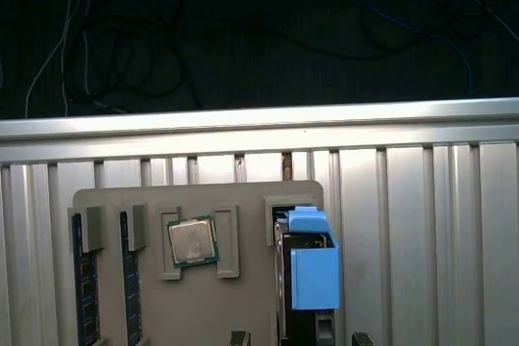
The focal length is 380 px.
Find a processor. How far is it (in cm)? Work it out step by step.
Location: (191, 241)
Opposite edges: (169, 245), (215, 238)
Size in the image = √((215 - 169)² + (245 - 238)²) = 47 px
Real size ≈ 3.7 cm
Depth = focal length × real size / size in the image = 380 × 3.7 / 47 = 29.9 cm
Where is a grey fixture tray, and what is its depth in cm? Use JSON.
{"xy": [252, 206], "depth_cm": 31.3}
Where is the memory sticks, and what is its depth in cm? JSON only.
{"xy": [81, 292], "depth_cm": 29.0}
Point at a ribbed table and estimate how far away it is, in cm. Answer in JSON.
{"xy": [472, 254], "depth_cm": 32.2}
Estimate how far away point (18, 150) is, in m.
0.32
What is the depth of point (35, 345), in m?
0.32
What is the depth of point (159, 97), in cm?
114.9
